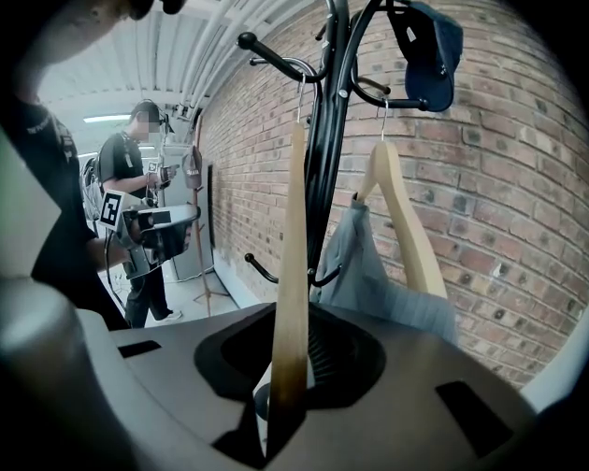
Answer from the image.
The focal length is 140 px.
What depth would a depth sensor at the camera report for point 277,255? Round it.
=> The depth is 31 inches.
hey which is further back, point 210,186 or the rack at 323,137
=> Farther: point 210,186
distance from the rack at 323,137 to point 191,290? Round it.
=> About 80 inches.
